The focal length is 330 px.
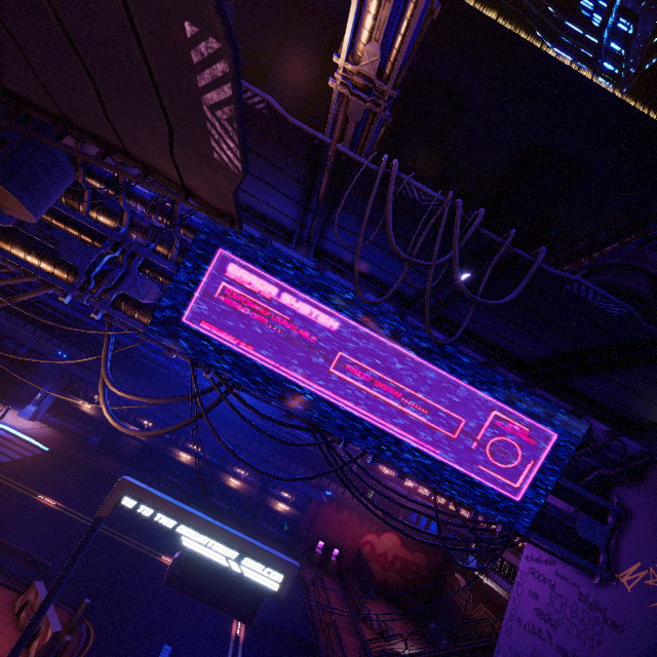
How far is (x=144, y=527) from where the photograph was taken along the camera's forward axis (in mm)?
21719

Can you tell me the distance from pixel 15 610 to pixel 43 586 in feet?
2.96

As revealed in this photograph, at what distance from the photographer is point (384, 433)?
1070 centimetres

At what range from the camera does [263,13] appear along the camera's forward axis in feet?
200

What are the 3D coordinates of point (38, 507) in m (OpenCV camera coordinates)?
(-16.13, 9.96, 18.27)

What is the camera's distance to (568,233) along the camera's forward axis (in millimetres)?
71750

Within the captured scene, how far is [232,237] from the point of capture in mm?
10211

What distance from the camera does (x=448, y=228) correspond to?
23.5 ft

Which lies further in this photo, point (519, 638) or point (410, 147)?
point (410, 147)

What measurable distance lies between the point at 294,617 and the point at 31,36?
1072 inches

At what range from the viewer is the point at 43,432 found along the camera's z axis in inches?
1065

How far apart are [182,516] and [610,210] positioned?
84086mm

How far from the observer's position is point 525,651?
12.8 metres

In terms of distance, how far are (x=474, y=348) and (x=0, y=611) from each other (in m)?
19.0

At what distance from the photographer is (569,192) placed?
6359 cm

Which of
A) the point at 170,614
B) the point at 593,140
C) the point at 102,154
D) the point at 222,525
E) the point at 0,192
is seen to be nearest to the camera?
the point at 102,154

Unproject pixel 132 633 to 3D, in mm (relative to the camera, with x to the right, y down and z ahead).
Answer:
(-8176, 12769, 13734)

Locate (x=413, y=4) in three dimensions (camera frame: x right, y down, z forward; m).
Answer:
(2.83, -10.81, 10.97)

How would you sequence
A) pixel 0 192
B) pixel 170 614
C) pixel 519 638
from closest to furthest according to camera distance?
pixel 0 192, pixel 519 638, pixel 170 614

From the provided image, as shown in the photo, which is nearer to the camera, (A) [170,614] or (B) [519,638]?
(B) [519,638]

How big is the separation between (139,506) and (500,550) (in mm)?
11656

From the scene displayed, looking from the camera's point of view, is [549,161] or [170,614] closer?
[170,614]

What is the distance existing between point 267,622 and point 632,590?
698 inches
